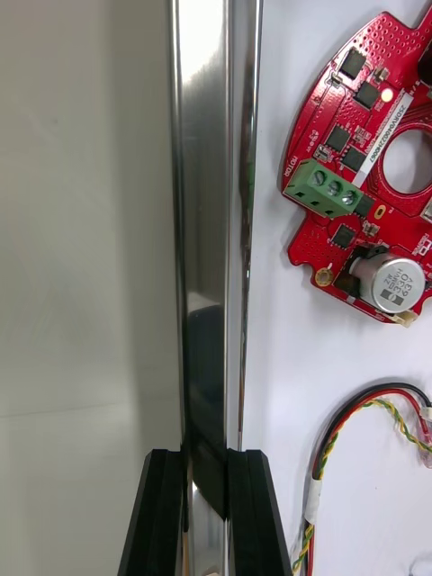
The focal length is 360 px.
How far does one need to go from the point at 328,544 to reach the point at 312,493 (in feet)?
0.139

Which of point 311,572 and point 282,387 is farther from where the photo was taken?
point 311,572

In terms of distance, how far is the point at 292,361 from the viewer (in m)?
0.144

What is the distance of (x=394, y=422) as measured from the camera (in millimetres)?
165

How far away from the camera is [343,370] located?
5.93 inches

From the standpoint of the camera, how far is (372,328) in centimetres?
14.7

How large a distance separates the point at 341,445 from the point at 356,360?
43mm

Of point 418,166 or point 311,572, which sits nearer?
point 418,166

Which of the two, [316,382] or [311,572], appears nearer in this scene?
[316,382]

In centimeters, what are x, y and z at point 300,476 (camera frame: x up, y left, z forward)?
(-8.8, -4.3, 16.4)

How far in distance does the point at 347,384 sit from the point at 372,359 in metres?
0.015

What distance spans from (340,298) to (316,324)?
0.046ft

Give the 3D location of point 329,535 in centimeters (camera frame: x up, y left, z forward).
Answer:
(-12.7, -6.2, 18.0)

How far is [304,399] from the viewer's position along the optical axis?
0.495 ft

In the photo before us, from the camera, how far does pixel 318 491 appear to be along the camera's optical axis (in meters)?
0.164

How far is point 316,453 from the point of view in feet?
0.530

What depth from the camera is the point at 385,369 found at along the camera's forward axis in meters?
0.155
